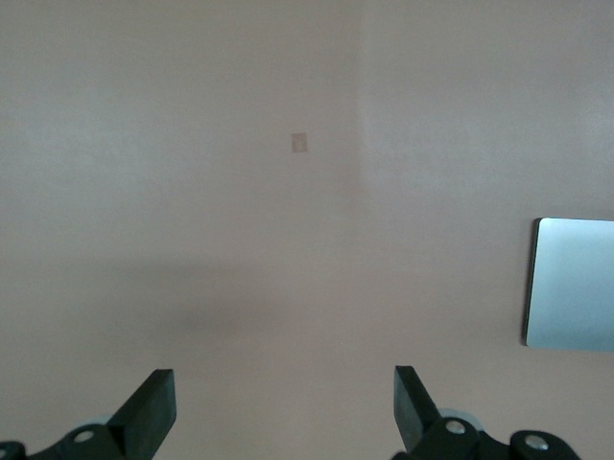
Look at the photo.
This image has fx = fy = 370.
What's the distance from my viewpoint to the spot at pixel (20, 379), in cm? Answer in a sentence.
The z-distance from the camera to the spot at pixel (20, 379) is 62.8 cm.
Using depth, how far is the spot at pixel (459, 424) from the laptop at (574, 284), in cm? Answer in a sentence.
The 3D distance between the spot at pixel (459, 424) and the laptop at (574, 284) comes to 61.3 cm.
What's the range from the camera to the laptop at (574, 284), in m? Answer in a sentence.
Relative to the camera, the laptop at (574, 284) sits at a depth of 0.585 m.
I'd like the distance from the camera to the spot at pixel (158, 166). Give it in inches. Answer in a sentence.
From where the picture was taken, the spot at pixel (158, 166) is about 23.1 in away.
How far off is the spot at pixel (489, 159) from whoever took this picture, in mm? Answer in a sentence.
The spot at pixel (489, 159) lies at roughly 573 mm from the camera.
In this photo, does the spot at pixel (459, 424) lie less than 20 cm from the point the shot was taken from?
Yes
